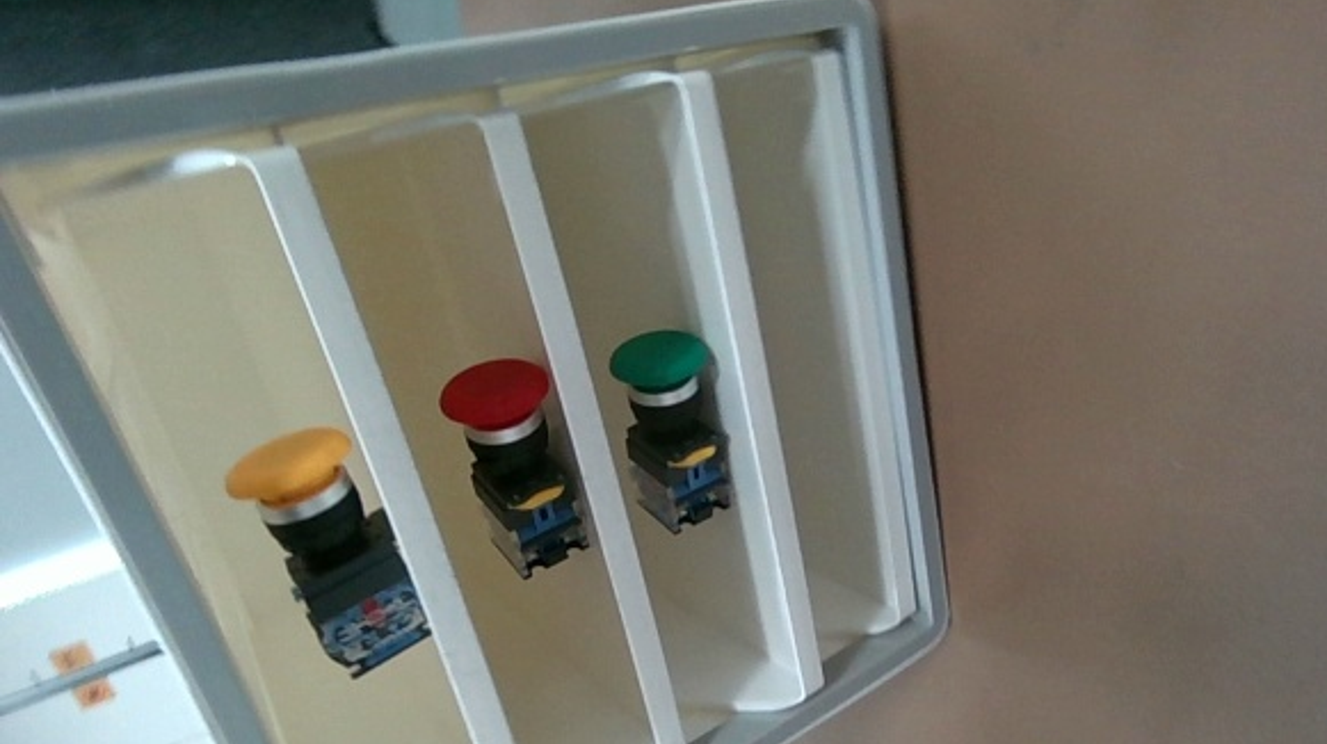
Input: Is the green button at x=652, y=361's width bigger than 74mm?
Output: nope
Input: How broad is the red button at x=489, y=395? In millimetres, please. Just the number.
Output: 38
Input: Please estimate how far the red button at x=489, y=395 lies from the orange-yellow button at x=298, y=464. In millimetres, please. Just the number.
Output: 67
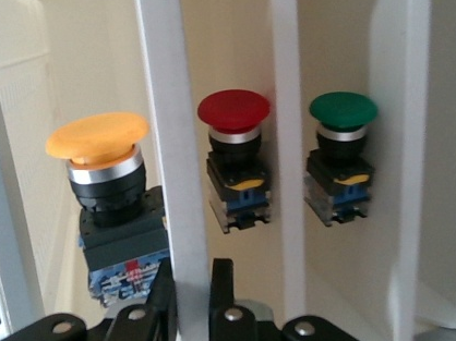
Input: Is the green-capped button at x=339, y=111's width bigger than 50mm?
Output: nope
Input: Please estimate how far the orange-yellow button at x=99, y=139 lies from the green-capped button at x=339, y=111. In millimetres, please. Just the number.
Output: 133
